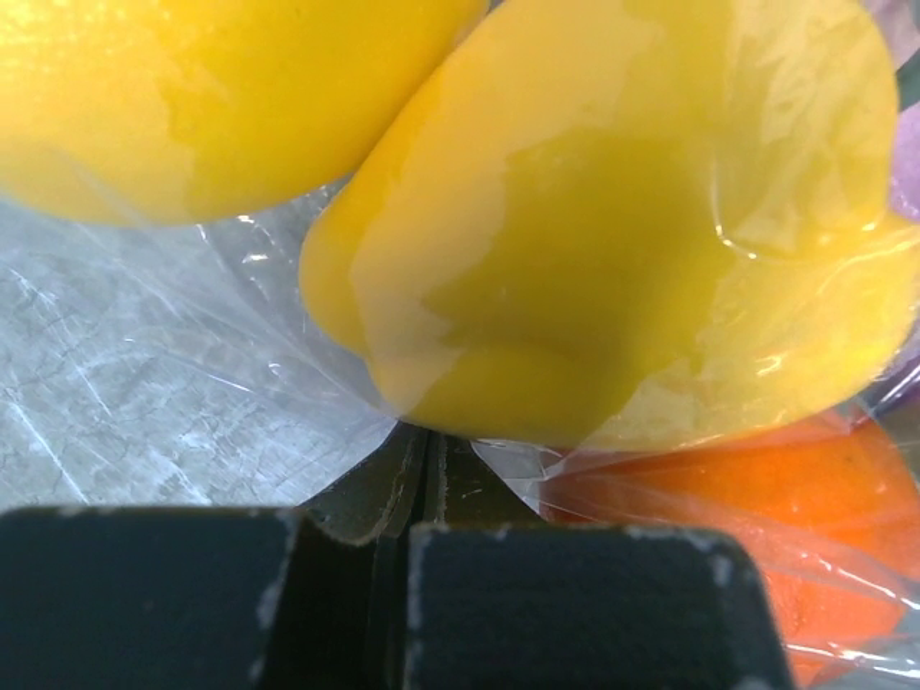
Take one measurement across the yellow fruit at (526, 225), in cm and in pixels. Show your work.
Physical span: about 8.9 cm
Edge pixels: (316, 225), (906, 225)
Span in the image = 906 - 316 = 590 px
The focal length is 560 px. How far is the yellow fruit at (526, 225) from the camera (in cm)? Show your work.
Distance from the camera = focal length * physical span / span in the image = 560 * 8.9 / 590 = 8.4 cm
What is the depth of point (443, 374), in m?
0.098
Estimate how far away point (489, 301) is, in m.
0.086
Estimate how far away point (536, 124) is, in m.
0.073
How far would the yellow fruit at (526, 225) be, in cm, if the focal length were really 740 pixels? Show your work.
Distance from the camera = focal length * physical span / span in the image = 740 * 8.9 / 590 = 11.2 cm
